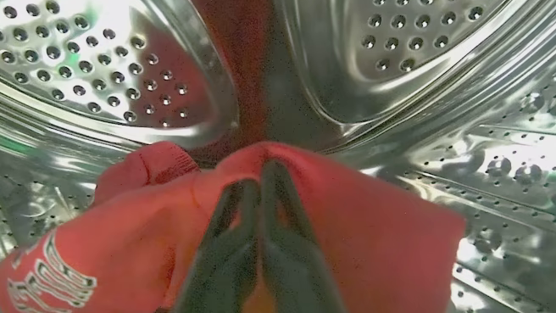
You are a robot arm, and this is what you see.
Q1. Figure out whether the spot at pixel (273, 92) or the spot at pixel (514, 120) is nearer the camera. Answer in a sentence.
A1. Of the spot at pixel (514, 120) and the spot at pixel (273, 92), the one in front from the camera's view is the spot at pixel (514, 120).

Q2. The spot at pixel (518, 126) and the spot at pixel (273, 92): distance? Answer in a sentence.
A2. The direct distance between the spot at pixel (518, 126) and the spot at pixel (273, 92) works out to 6.7 inches.

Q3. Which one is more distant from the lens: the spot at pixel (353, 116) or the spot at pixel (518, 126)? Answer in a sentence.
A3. Between the spot at pixel (518, 126) and the spot at pixel (353, 116), the one that lies farther from the camera is the spot at pixel (353, 116).

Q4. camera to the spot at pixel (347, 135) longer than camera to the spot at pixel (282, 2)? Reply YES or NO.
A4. YES.

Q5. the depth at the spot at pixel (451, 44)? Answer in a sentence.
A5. The spot at pixel (451, 44) appears at a camera distance of 11.7 inches.

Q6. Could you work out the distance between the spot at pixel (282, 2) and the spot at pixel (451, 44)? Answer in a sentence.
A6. The direct distance between the spot at pixel (282, 2) and the spot at pixel (451, 44) works out to 4.9 inches.

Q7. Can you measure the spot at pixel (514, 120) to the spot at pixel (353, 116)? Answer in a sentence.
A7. distance from the spot at pixel (514, 120) to the spot at pixel (353, 116) is roughly 4.4 inches

